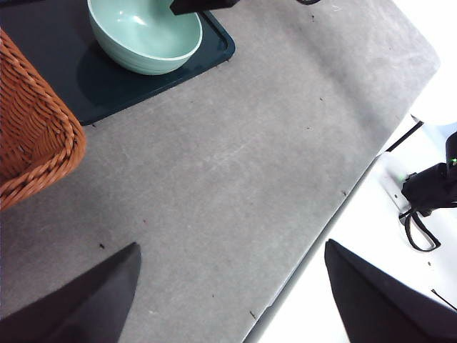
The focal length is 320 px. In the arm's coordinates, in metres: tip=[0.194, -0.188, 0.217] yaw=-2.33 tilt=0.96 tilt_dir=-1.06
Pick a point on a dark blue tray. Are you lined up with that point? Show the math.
Dark blue tray: at (51, 30)
Going straight down, the gripper lands at: (144, 316)
Error right in the image: about -0.140 m
Error up in the image: about 0.272 m
Image right, in the arm's axes = (cos(yaw), sin(yaw)) = (cos(-2.33), sin(-2.33)) = (-0.688, -0.725)
Image up, in the arm's axes = (-sin(yaw), cos(yaw)) = (0.725, -0.688)
Move = error right * image right + error up * image up = -0.140 * (-0.688, -0.725) + 0.272 * (0.725, -0.688) = (0.294, -0.086) m
Goal = tip + move = (0.194, -0.188) + (0.294, -0.086) = (0.488, -0.274) m
Length of the move = sqrt(0.294^2 + (-0.086)^2) = 0.306 m
Lined up (within 0.02 m)? 0.306 >= 0.02, so no
